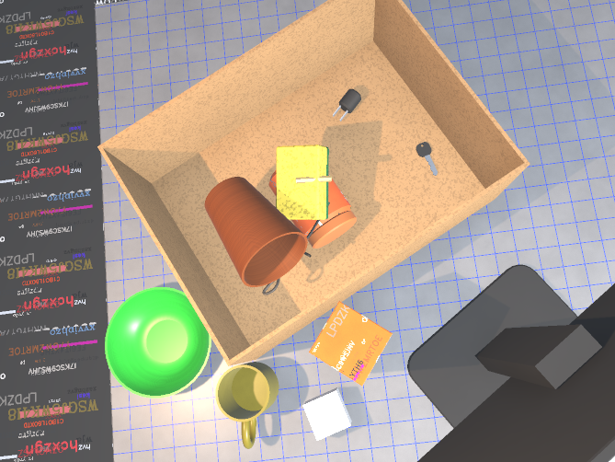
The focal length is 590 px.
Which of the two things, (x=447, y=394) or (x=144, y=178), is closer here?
(x=447, y=394)

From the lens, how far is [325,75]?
865mm

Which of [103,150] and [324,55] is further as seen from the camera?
[324,55]

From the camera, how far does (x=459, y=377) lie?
767 mm

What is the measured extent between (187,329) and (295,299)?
15.4 cm

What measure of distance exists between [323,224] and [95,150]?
1.226 metres

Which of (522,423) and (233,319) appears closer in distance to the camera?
(522,423)

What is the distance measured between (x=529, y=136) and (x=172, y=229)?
1.695 feet

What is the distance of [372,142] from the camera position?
2.757 ft

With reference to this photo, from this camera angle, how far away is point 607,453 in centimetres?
35.1

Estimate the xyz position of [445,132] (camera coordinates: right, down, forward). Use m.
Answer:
(0.195, -0.140, 0.822)

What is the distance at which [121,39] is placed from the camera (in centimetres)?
90.7

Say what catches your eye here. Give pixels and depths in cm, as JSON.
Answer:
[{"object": "charger", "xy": [348, 102], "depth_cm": 82.8}, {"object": "mug", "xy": [246, 396], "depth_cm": 79.3}, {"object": "sponge", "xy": [306, 193], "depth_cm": 72.0}, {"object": "cube", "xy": [327, 413], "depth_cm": 73.9}]

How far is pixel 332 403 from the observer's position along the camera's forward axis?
2.431ft

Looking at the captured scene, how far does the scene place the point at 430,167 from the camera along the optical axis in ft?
2.703

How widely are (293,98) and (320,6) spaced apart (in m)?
0.181

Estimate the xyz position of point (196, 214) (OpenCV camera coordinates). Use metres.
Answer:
(-0.160, -0.023, 0.844)

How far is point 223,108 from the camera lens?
0.783 metres
